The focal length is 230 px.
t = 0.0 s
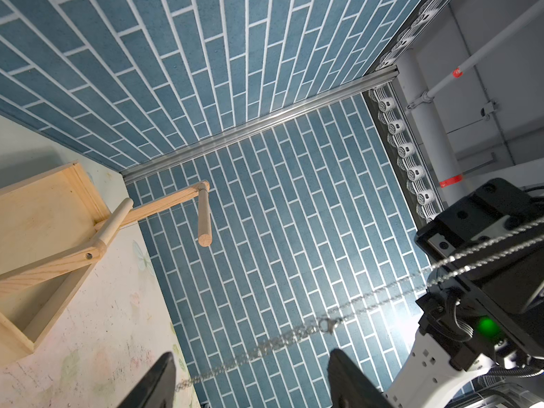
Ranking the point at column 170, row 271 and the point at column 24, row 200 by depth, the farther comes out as the point at column 170, row 271.
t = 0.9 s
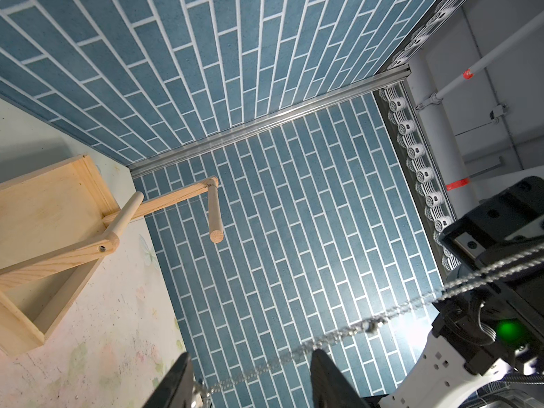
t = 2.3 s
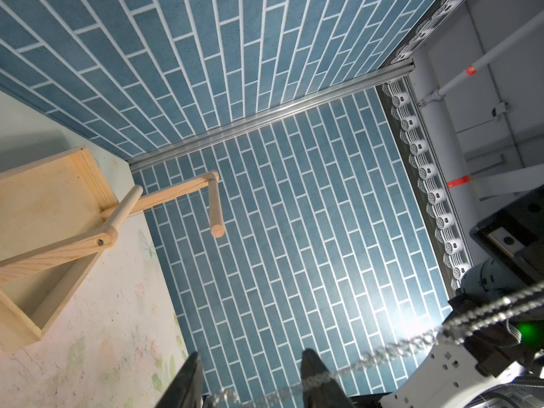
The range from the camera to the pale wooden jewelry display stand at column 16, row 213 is 27 centimeters.
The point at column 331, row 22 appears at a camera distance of 50 centimeters.
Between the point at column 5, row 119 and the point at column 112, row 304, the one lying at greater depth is the point at column 112, row 304.
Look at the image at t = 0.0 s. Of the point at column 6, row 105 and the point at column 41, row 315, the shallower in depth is the point at column 41, row 315.
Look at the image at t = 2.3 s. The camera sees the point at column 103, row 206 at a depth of 45 centimeters.
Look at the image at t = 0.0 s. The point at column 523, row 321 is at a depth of 16 centimeters.
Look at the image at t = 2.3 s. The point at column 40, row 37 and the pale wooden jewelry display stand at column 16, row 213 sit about 22 centimeters from each other.
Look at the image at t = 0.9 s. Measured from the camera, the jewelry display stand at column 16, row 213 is 27 centimeters away.
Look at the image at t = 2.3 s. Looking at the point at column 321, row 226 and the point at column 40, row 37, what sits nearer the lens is the point at column 40, row 37.
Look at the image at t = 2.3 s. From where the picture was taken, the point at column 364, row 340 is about 74 centimeters away.
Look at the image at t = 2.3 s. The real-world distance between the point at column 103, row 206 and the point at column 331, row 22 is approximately 58 centimeters.
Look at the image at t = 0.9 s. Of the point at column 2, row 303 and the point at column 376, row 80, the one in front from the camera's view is the point at column 2, row 303.
